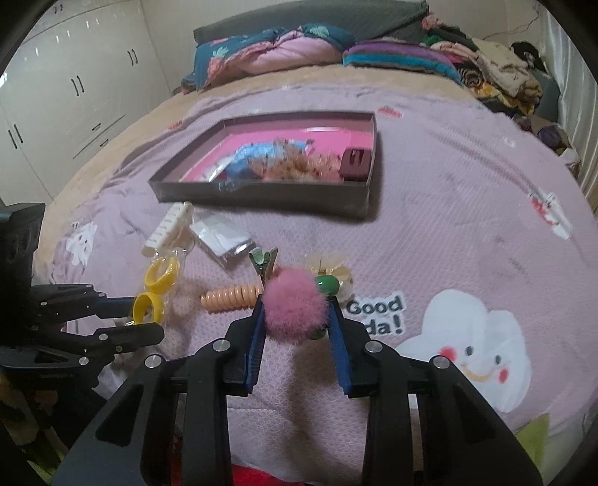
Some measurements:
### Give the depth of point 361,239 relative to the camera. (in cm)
20.1 cm from the camera.

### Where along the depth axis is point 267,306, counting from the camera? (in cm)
10.6 cm from the camera.

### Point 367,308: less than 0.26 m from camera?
Yes

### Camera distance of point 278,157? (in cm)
24.8 cm from the camera.

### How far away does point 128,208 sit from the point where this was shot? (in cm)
Depth: 31.3 cm.

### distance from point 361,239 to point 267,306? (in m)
The distance is about 0.124 m.

